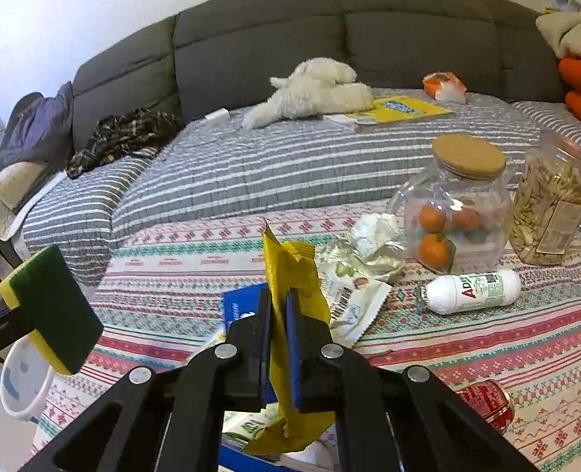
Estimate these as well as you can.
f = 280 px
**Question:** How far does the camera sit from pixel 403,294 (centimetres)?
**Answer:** 26.4 cm

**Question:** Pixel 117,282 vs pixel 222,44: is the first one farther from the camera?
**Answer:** No

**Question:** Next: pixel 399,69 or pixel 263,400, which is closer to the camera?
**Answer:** Pixel 263,400

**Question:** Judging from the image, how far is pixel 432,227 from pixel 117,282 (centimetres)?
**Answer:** 42.5 cm

